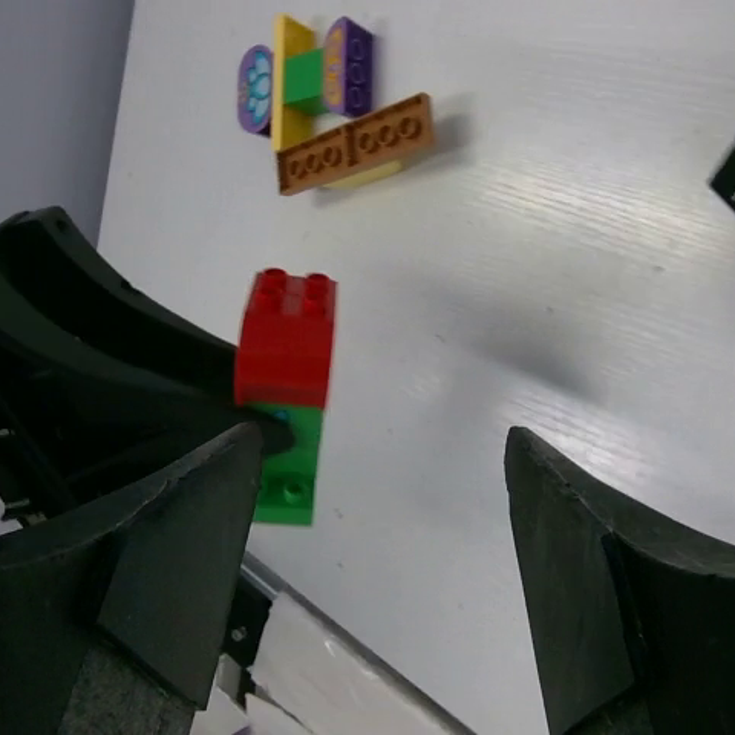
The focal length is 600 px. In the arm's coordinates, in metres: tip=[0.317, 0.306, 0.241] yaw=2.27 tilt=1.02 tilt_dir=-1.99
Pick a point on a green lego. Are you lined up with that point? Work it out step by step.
Green lego: pixel (303, 69)
Spot straight below the gripper: (633, 397)
Offset right in the image ~ -0.204 m
Offset up in the image ~ 0.220 m
Image right, in the arm's axes = (cos(yaw), sin(yaw)) = (cos(2.27), sin(2.27)) = (-0.644, 0.765)
Image up, in the arm's axes = (-sin(yaw), cos(yaw)) = (-0.765, -0.644)
Move = offset right * image right + offset up * image up = -0.204 * (-0.644, 0.765) + 0.220 * (-0.765, -0.644) = (-0.037, -0.298) m
Goal = tip + move = (0.317, 0.306) + (-0.037, -0.298) = (0.280, 0.008) m
Length of the move = sqrt((-0.037)**2 + (-0.298)**2) = 0.300 m
Lined up (within 0.02 m)? 0.300 >= 0.02, so no
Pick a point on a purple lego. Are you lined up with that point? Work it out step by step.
Purple lego: pixel (348, 49)
Spot straight below the gripper: (633, 397)
Offset right in the image ~ -0.167 m
Offset up in the image ~ 0.224 m
Image right, in the arm's axes = (cos(yaw), sin(yaw)) = (cos(2.27), sin(2.27)) = (-0.644, 0.765)
Image up, in the arm's axes = (-sin(yaw), cos(yaw)) = (-0.765, -0.644)
Move = offset right * image right + offset up * image up = -0.167 * (-0.644, 0.765) + 0.224 * (-0.765, -0.644) = (-0.064, -0.272) m
Goal = tip + move = (0.317, 0.306) + (-0.064, -0.272) = (0.253, 0.034) m
Length of the move = sqrt((-0.064)**2 + (-0.272)**2) = 0.279 m
Lined up (within 0.02 m)? 0.279 >= 0.02, so no
